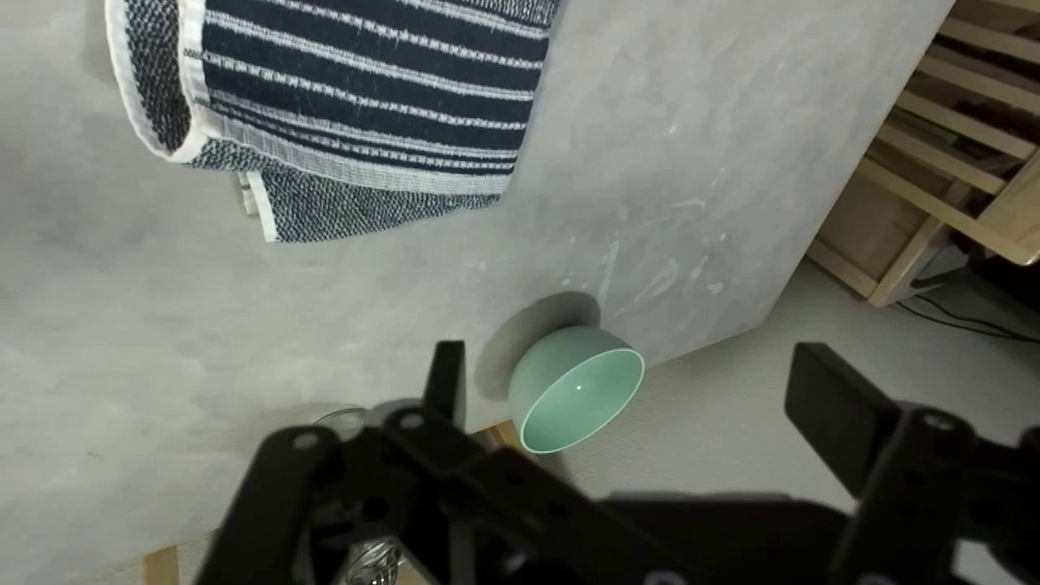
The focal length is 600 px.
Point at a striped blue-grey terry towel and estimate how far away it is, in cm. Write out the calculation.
Location: (355, 100)
Edges: (131, 121), (527, 121)
Apparent span = 527 - 131 = 396 px
True span ≈ 21.5 cm
Depth = focal length × true span / apparent span = 600 × 21.5 / 396 = 32.6 cm
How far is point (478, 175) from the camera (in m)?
0.383
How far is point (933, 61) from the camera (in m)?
1.071
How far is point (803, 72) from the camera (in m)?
0.552
